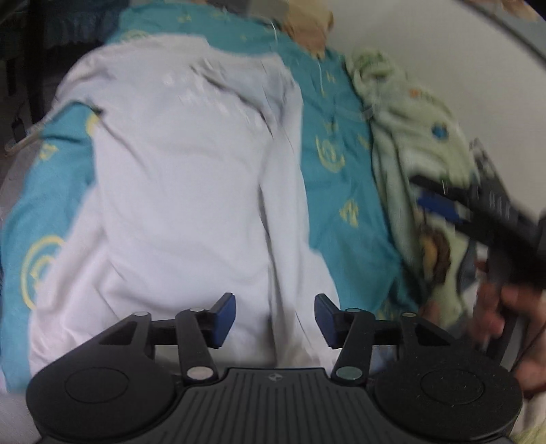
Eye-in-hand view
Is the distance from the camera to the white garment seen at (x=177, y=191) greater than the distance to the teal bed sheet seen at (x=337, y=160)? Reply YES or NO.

NO

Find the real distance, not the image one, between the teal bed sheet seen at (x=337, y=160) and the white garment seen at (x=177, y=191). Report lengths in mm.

roughly 335 mm

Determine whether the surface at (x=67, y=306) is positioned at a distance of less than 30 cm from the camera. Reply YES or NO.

YES

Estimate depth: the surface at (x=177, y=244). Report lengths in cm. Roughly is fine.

roughly 22 cm

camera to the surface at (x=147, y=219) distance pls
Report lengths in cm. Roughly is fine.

roughly 22 cm

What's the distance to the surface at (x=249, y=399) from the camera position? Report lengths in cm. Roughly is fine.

roughly 5 cm

